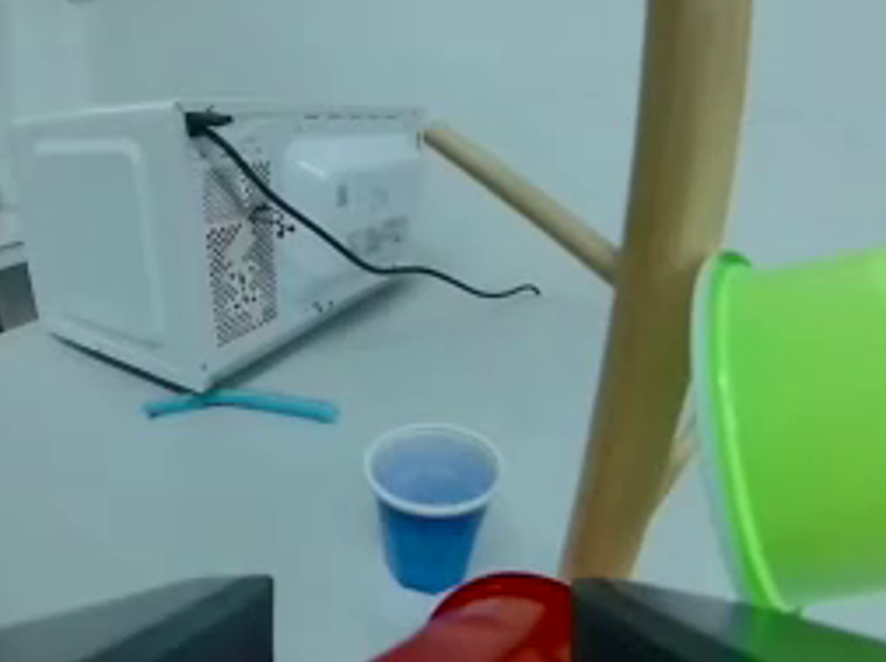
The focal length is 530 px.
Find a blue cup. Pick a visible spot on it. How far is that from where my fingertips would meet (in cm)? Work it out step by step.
Where the fingertips would meet: pixel (378, 570), depth ≈ 10.7 cm
Blue cup: pixel (432, 478), depth ≈ 29.4 cm
Ahead = object depth - fingertip depth = 29.4 - 10.7 = 18.7 cm
Right of the fingertips ≈ 1.9 cm
Down from the fingertips ≈ 3.6 cm
Distance = √(ahead² + right² + down²) = √(18.7² + 1.9² + 3.6²) = 19.1 cm
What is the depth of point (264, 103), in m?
0.436
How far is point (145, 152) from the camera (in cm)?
37.8
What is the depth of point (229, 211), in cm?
42.7
